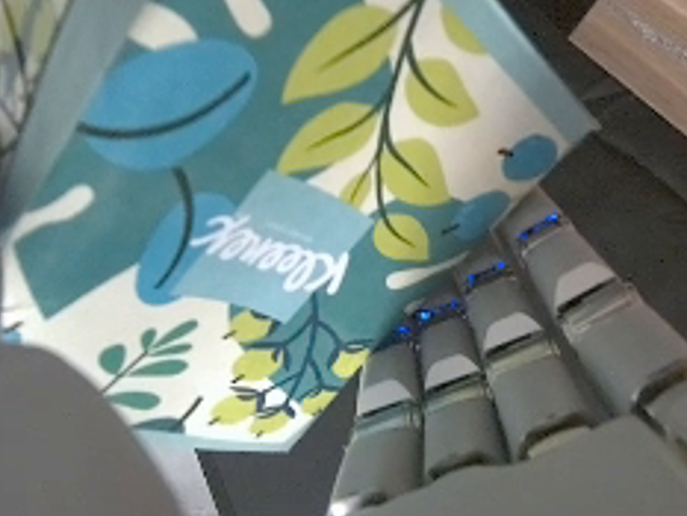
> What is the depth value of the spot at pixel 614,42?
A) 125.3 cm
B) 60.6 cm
B)
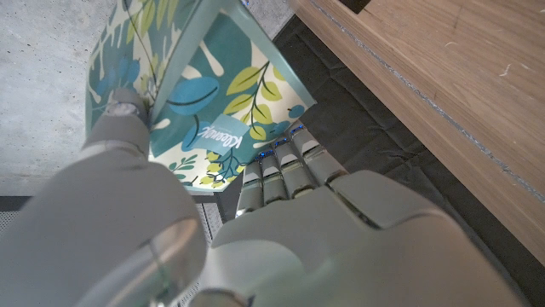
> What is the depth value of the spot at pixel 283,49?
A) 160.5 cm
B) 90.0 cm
B)
